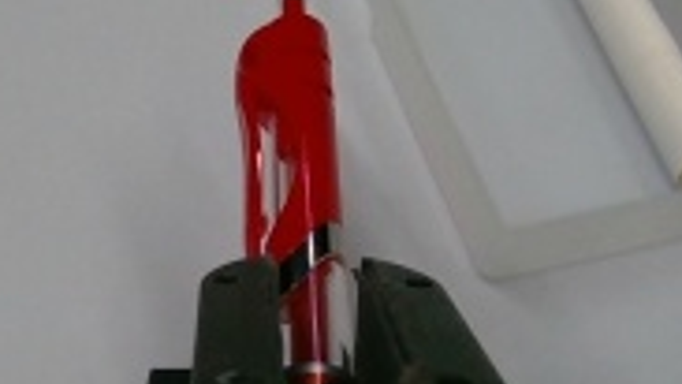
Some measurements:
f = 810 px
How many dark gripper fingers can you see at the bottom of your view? Two
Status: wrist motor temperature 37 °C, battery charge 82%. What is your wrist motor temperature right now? My wrist motor temperature is 37 °C.
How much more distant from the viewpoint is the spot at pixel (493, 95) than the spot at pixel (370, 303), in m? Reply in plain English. The gap is 0.104 m.
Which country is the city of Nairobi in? Kenya
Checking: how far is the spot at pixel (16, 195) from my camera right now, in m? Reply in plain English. The spot at pixel (16, 195) sits about 0.170 m away.
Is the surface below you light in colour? Yes, the surface is a pale grey or white.
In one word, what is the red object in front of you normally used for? Writing
